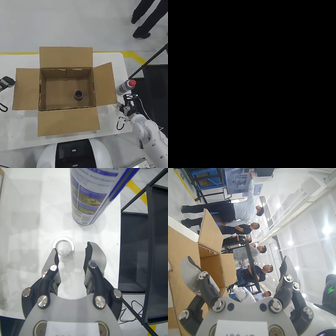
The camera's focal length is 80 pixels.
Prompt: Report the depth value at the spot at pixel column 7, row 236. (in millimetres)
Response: ~157 mm

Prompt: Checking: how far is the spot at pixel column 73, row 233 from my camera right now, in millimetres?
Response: ~175 mm

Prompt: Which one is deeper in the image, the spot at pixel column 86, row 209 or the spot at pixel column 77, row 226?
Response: the spot at pixel column 77, row 226

